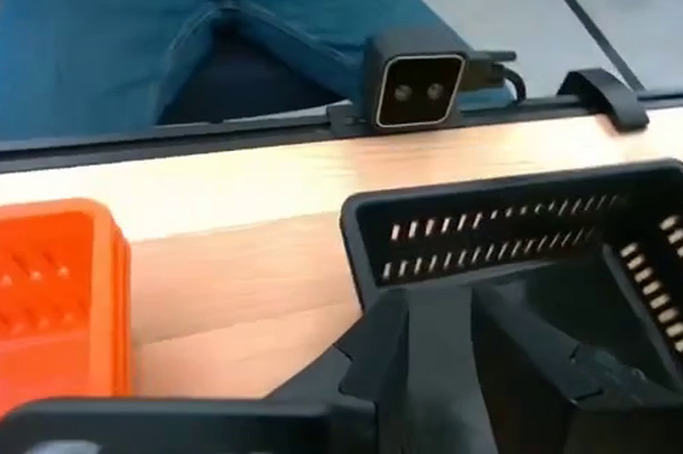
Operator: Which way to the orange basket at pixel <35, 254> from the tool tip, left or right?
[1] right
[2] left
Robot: 2
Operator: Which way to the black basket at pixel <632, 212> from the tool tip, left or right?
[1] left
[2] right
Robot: 2
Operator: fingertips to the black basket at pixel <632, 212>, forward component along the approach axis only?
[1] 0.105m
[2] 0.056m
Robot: 1
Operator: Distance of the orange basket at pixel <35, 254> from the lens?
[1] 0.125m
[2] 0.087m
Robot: 1
